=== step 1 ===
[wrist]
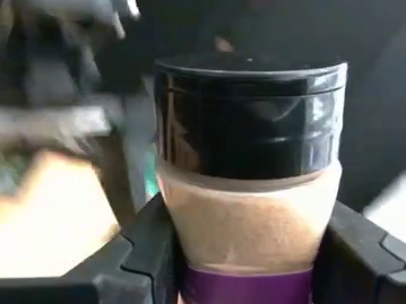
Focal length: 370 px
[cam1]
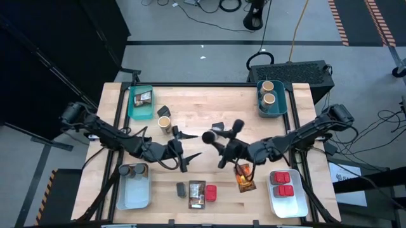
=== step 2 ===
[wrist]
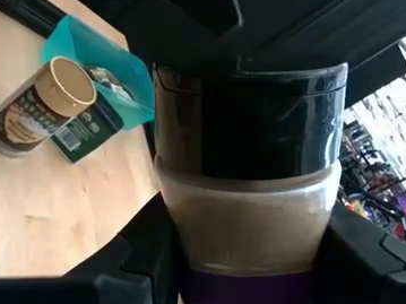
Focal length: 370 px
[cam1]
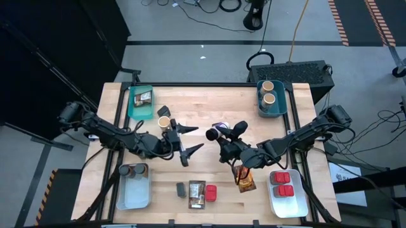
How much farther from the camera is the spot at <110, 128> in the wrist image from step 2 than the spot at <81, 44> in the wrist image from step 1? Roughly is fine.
25 centimeters.
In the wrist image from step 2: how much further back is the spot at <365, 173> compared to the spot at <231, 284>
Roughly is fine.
375 centimeters.
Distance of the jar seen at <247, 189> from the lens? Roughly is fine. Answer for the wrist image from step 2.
7 centimeters.
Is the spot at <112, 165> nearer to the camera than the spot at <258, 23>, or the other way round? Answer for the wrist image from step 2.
The spot at <112, 165>.
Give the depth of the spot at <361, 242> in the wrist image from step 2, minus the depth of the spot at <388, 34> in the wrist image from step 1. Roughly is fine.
-132 centimeters.
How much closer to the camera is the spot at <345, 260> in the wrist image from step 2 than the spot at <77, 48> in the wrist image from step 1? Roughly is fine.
13 centimeters.
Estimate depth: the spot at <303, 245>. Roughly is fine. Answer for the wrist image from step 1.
8 centimeters.
